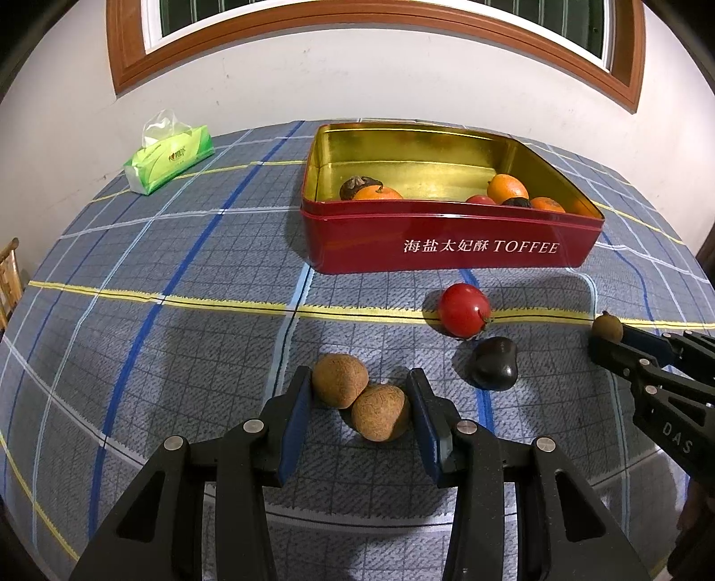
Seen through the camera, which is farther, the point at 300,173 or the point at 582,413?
the point at 300,173

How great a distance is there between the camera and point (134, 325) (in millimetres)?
148

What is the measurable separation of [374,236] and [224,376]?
0.113 metres

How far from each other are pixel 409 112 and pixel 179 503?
0.701 meters

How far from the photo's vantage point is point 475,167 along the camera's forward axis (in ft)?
0.936

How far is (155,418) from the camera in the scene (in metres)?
0.111

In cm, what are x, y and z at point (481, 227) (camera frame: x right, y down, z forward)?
(7.3, -4.5, 15.0)

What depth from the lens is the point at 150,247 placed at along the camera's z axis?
20.4cm

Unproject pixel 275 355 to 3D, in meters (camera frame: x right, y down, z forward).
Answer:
(-0.044, 0.028, 0.138)

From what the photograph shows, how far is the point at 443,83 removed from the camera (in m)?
0.456

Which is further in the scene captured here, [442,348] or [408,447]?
[442,348]

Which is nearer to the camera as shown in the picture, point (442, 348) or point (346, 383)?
point (346, 383)

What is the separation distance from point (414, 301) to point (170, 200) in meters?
0.309

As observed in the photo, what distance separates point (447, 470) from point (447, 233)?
128 mm

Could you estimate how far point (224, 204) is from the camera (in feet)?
0.782

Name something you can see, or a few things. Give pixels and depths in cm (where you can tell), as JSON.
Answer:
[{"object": "small brown fruit", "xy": [607, 327]}, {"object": "red tomato", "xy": [464, 309], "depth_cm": 13.0}, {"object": "red TOFFEE tin", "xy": [447, 242], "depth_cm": 15.8}, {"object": "green tissue pack", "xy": [168, 159], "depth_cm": 28.0}, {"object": "dark fruit", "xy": [494, 363], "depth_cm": 11.4}]

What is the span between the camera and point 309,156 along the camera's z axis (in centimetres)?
18.2

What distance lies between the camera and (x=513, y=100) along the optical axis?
45.9cm
